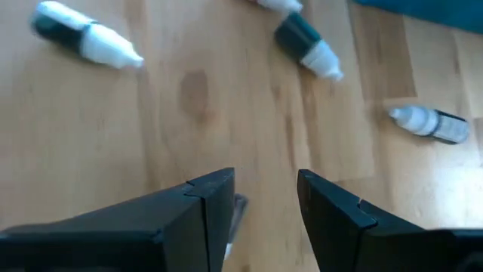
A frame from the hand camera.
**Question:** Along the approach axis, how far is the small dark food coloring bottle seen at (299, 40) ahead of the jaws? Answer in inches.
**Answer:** 2.3 inches

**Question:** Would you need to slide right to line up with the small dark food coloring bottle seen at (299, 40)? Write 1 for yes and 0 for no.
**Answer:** 1

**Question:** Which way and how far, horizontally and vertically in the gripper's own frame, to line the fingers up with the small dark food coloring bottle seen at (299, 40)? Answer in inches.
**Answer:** right by 0.8 inches, up by 2.3 inches

